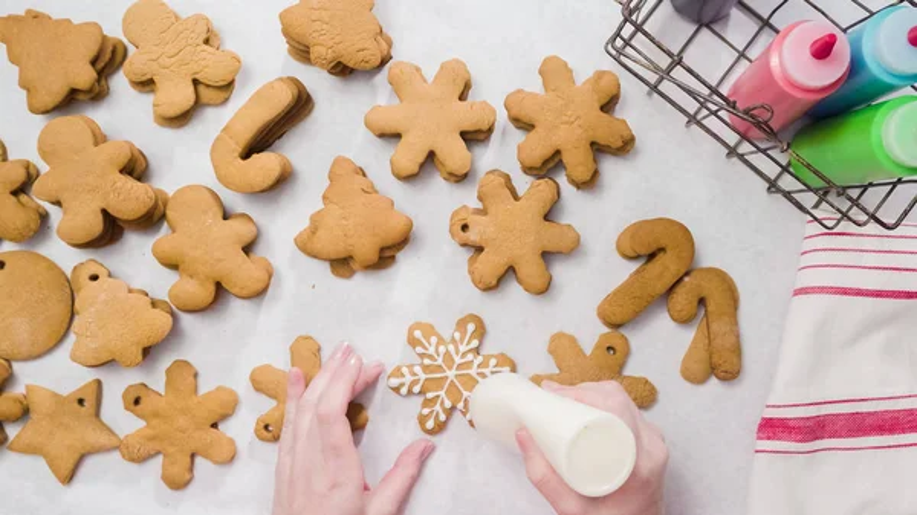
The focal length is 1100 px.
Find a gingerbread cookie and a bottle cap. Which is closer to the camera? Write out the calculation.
Gingerbread cookie: pixel (569, 123), depth ≈ 75.5 cm
Bottle cap: pixel (815, 55), depth ≈ 63.6 cm
Compare the depths: 63.6 < 75.5
Closer: bottle cap
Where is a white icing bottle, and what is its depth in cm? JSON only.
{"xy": [557, 431], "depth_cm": 59.2}
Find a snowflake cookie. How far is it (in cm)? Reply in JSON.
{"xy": [447, 370], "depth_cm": 76.2}
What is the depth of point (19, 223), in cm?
77.1
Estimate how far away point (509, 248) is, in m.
0.75
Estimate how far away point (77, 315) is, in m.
0.77
